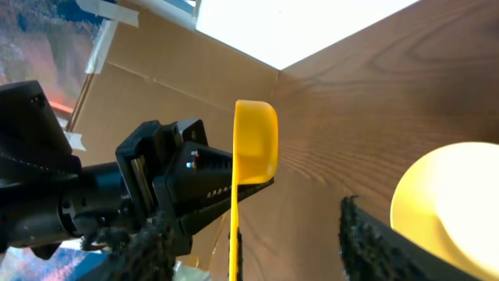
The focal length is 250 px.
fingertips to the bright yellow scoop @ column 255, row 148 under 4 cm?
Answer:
no
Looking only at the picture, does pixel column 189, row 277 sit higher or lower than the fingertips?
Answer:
lower
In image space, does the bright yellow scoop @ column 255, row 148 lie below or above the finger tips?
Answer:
above
